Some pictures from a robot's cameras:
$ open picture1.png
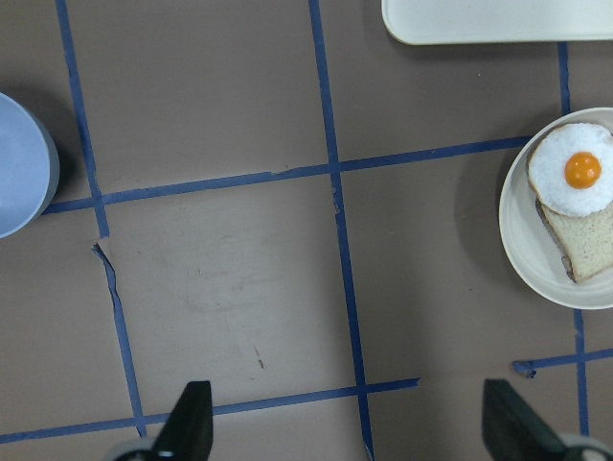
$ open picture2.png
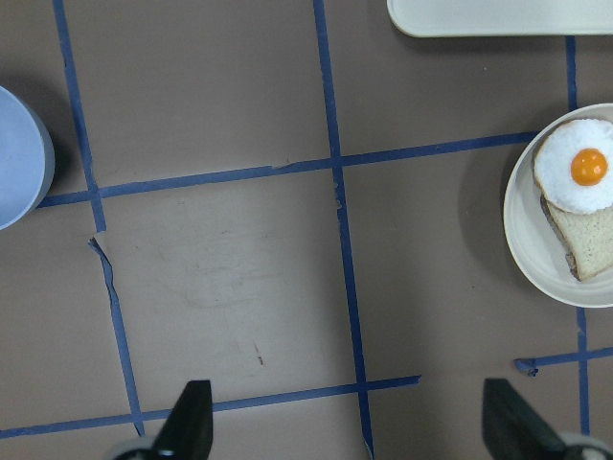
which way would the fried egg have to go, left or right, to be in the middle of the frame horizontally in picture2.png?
left
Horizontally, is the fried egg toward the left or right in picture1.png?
right
